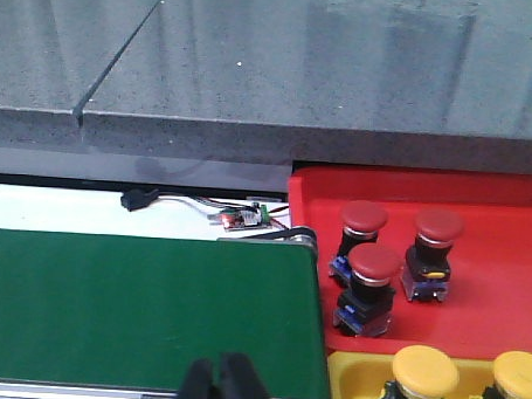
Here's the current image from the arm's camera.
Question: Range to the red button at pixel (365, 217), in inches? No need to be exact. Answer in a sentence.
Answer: The range from the camera to the red button at pixel (365, 217) is 18 inches.

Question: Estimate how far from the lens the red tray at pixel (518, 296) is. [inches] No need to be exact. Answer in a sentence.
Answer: The red tray at pixel (518, 296) has a depth from the camera of 19 inches.

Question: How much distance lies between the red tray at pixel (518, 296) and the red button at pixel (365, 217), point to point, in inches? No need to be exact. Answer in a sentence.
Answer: The vector from the red tray at pixel (518, 296) to the red button at pixel (365, 217) has a length of 6 inches.

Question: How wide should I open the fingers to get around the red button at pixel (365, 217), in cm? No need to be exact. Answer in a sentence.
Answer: The breadth of the red button at pixel (365, 217) is about 4 centimeters.

